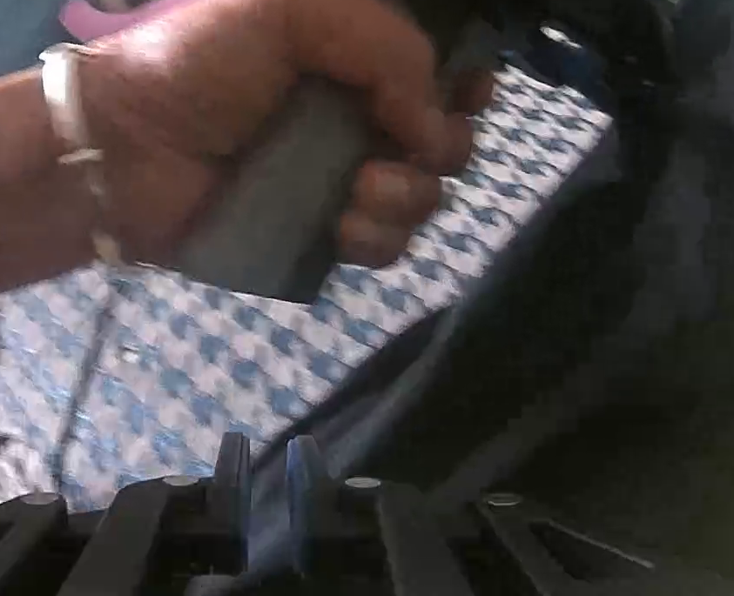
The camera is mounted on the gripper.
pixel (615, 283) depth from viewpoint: 24.6 cm
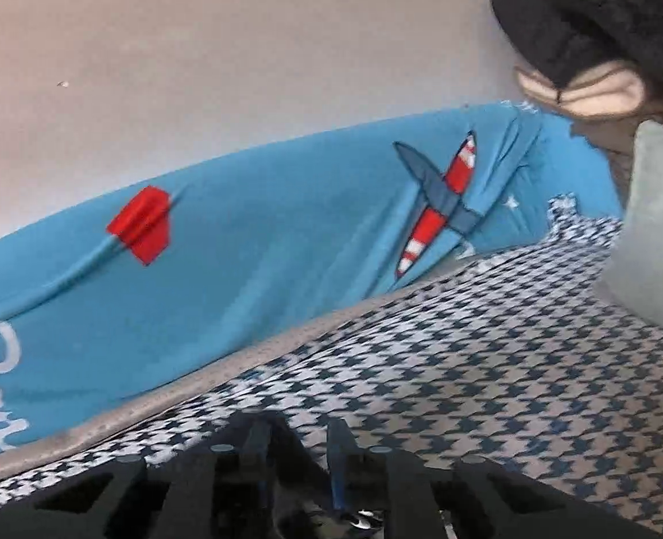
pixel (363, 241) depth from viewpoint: 41.6 cm
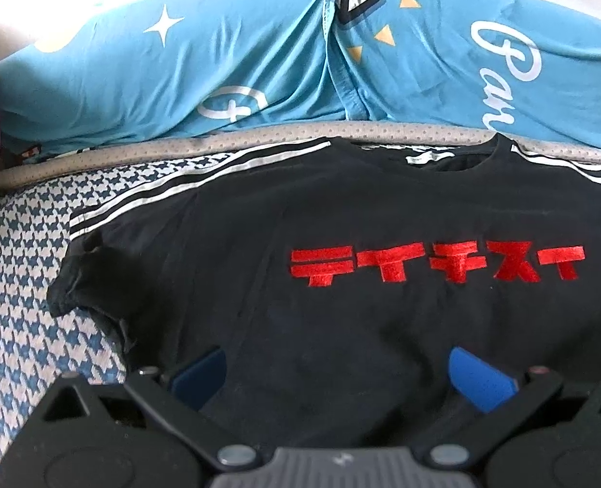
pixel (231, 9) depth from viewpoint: 31.1 cm
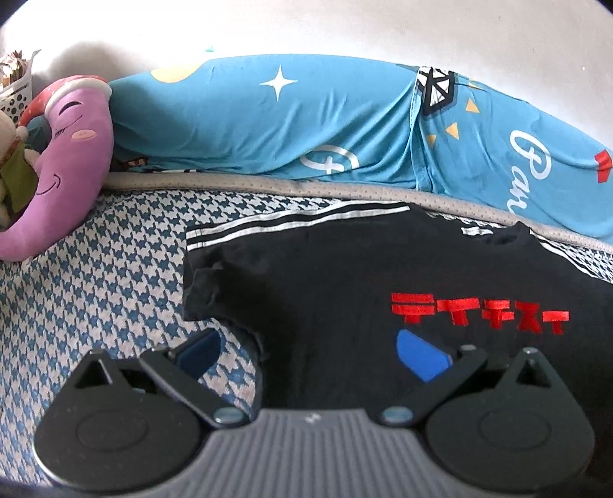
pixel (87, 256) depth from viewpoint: 27.7 cm
